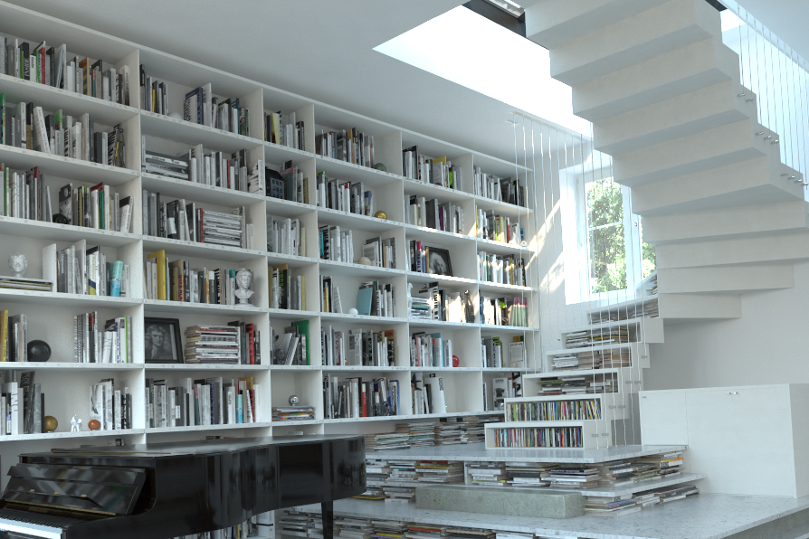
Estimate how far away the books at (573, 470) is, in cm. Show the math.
Edge pixels: (548, 470), (598, 470)
True size ≈ 28.4 cm
Size in pixels = 598 - 548 = 50 px
Focal length ≈ 800 px
Distance from the camera = focal length * true size / size in pixels = 800 * 28.4 / 50 = 454.4 cm
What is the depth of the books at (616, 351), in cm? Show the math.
Edge pixels: (600, 352), (630, 349)
True size ≈ 21.6 cm
Size in pixels = sqrt((630 - 600)^2 + (352 - 349)^2) = 30 px
Distance from the camera = focal length * true size / size in pixels = 800 * 21.6 / 30 = 576.0 cm
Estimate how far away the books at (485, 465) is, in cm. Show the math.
Edge pixels: (465, 465), (505, 465)
True size ≈ 24.8 cm
Size in pixels = 505 - 465 = 40 px
Distance from the camera = focal length * true size / size in pixels = 800 * 24.8 / 40 = 496.0 cm
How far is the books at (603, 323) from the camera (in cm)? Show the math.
Edge pixels: (591, 322), (620, 321)
True size ≈ 24.9 cm
Size in pixels = sqrt((620 - 591)^2 + (322 - 321)^2) = 29 px
Distance from the camera = focal length * true size / size in pixels = 800 * 24.9 / 29 = 686.9 cm
